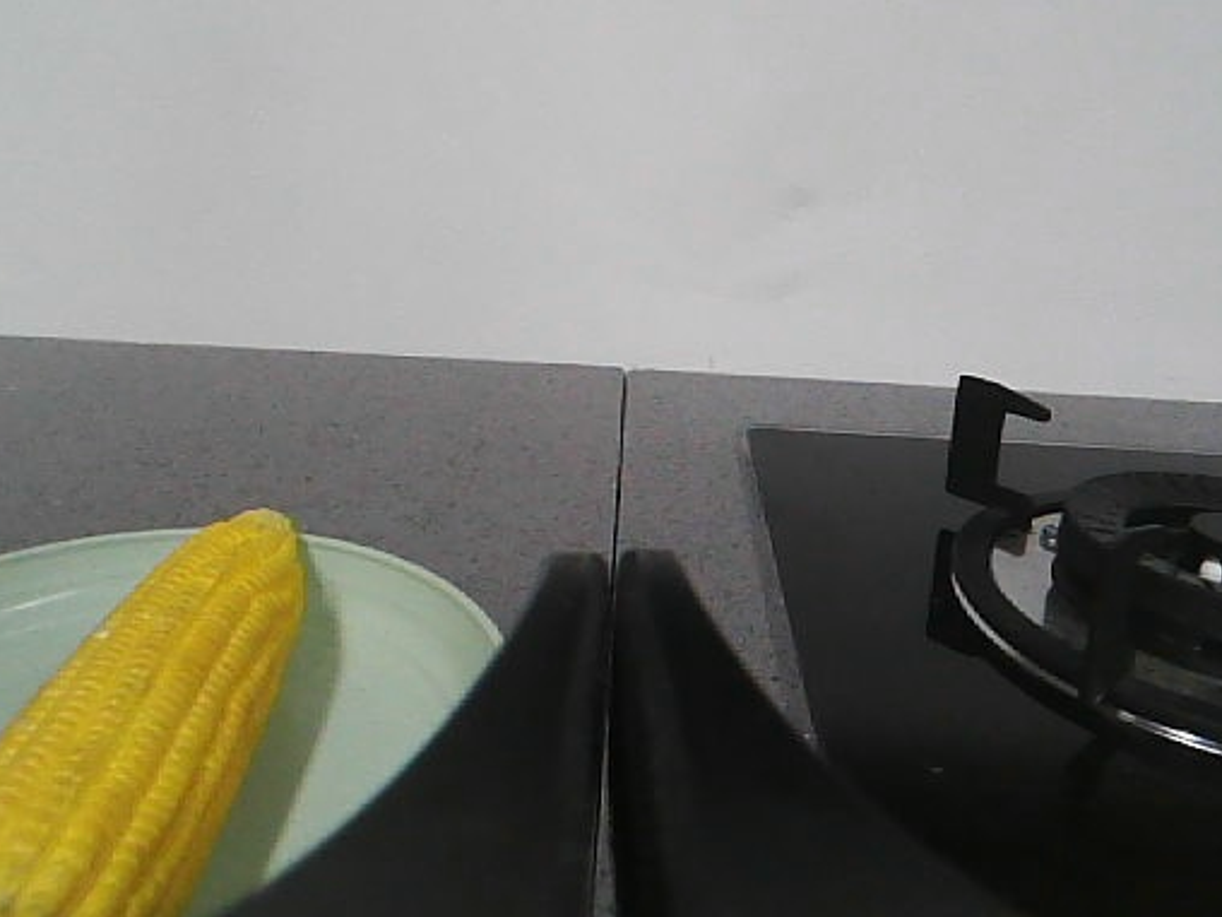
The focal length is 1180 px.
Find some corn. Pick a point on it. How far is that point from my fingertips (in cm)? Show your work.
Where the fingertips would meet: at (622, 642), depth ~ 12.0 cm
Corn: at (73, 843), depth ~ 22.1 cm
Forward = object depth - fingertip depth = 22.1 - 12.0 = 10.1 cm
Right of the fingertips ~ -10.2 cm
Down from the fingertips ~ 6.2 cm
Distance = sqrt(forward**2 + right**2 + down**2) = sqrt(10.1**2 + (-10.2)**2 + 6.2**2) = 15.6 cm
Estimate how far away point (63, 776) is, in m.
0.233
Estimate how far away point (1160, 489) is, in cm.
44.1
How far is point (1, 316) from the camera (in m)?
0.664
